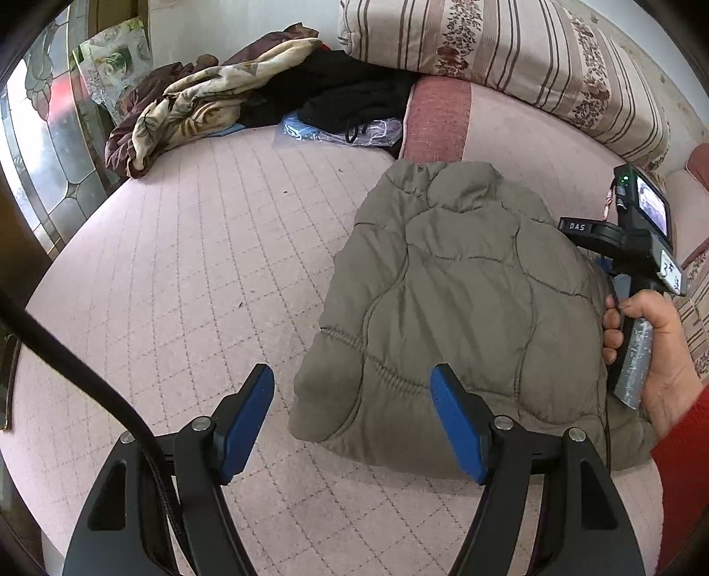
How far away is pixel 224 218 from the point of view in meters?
0.321

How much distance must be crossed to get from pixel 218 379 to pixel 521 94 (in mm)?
632

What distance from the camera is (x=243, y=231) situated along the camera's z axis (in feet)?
1.012

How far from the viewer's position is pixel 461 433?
0.249ft

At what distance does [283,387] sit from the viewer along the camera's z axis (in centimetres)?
20.7

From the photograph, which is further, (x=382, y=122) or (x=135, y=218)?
(x=382, y=122)

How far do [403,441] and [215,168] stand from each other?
0.474 m

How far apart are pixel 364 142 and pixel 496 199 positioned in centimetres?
31.1

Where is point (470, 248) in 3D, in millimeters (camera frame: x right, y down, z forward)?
(91, -37, 194)

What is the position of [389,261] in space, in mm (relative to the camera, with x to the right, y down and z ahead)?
(26, -25, 188)

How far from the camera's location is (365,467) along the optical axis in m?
0.178

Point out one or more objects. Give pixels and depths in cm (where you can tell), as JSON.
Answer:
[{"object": "pink quilted bed", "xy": [200, 266], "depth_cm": 27.1}, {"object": "plastic bag", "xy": [381, 134], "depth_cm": 45.1}, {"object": "olive quilted jacket", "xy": [465, 301], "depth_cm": 16.7}, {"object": "striped floral pillow", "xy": [510, 58]}, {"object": "stained-glass panel", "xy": [40, 146]}]

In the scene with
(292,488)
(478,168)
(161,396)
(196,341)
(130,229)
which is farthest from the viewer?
(130,229)

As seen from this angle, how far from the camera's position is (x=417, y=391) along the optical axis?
140 mm

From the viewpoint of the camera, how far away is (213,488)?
4.7cm

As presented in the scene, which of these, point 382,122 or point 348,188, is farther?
point 382,122

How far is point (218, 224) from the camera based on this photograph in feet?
1.029

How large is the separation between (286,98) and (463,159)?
1.288 feet
